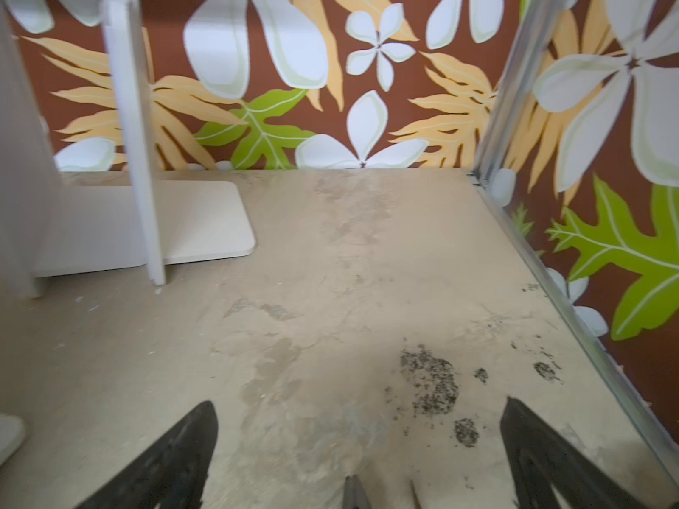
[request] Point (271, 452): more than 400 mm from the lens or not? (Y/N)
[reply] N
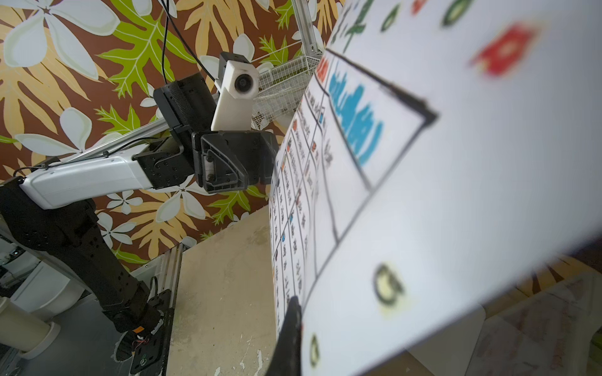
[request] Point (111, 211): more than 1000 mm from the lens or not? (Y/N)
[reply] N
